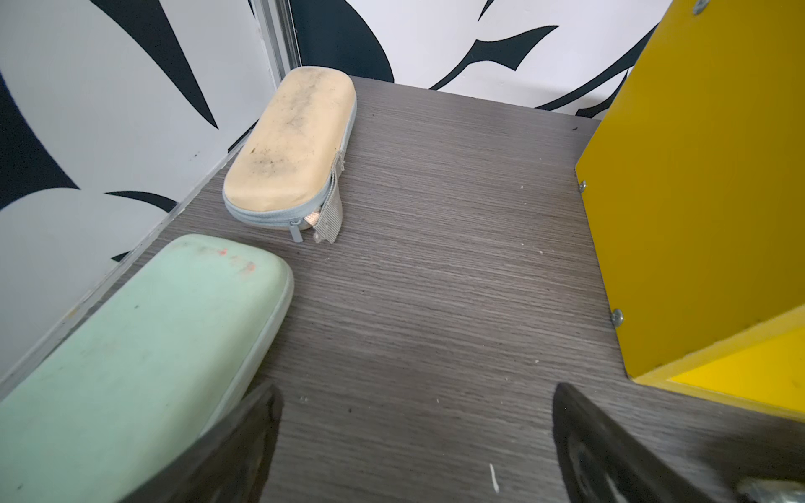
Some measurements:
Does moving the slanted bag at (281, 184) to the image centre require decreasing its x-coordinate?
=> No.
Suppose the lens faces north horizontally: is the slanted bag at (281, 184) more to the east or west of the image centre?
=> West.
